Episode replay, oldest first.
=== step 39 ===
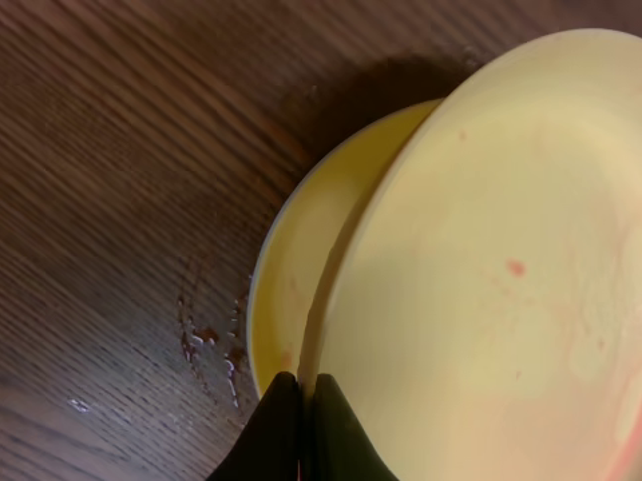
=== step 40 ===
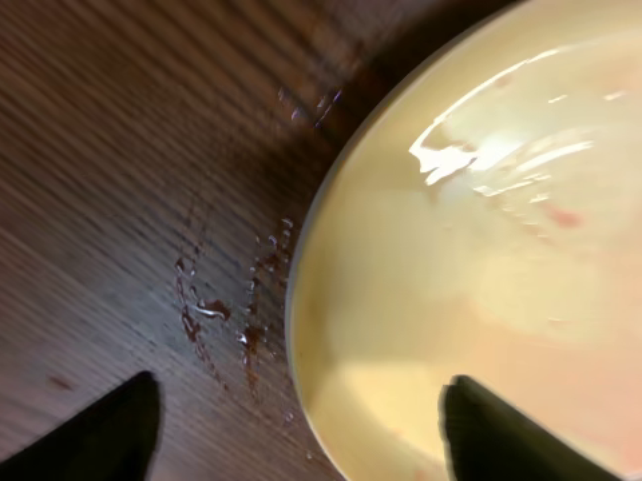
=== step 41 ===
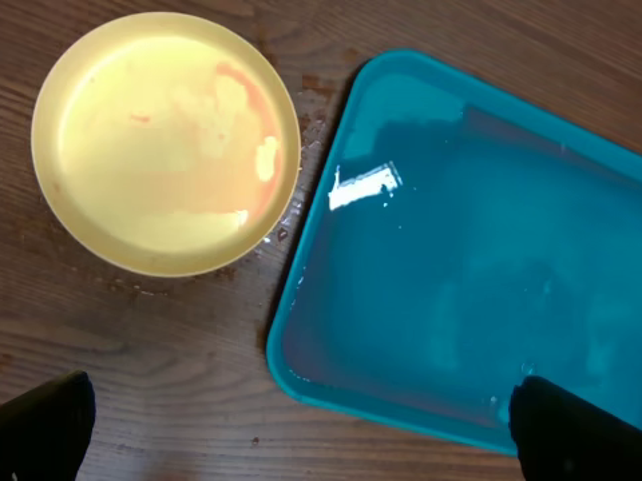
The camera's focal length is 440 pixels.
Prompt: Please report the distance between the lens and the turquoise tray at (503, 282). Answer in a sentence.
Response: Its depth is about 407 mm.

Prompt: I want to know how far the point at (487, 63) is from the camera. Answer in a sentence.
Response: The camera is 394 mm from the point at (487, 63).

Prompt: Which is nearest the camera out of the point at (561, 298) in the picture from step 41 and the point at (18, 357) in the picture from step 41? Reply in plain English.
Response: The point at (18, 357) in the picture from step 41, it seems.

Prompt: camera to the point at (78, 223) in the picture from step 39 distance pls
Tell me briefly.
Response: Depth: 178 mm.

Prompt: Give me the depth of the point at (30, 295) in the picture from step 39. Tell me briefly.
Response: About 180 mm.

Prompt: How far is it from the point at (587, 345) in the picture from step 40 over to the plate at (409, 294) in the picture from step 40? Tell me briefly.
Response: 65 mm

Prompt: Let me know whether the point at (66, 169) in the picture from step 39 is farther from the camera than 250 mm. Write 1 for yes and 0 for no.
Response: 0

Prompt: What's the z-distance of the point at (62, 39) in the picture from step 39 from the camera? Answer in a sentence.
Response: The depth is 168 mm.

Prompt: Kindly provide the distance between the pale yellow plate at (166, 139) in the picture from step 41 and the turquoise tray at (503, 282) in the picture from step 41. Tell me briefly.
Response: Close to 318 mm.

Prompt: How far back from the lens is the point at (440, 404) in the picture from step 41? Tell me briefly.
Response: Close to 398 mm.

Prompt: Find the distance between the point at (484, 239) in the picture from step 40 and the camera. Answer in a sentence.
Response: The point at (484, 239) in the picture from step 40 sits about 132 mm away.

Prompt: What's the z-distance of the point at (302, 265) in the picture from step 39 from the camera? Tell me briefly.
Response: Maybe 168 mm.

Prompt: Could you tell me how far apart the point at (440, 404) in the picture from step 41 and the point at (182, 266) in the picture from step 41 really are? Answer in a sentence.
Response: It comes to 261 mm.

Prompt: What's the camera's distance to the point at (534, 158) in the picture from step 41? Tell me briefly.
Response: Approximately 409 mm.

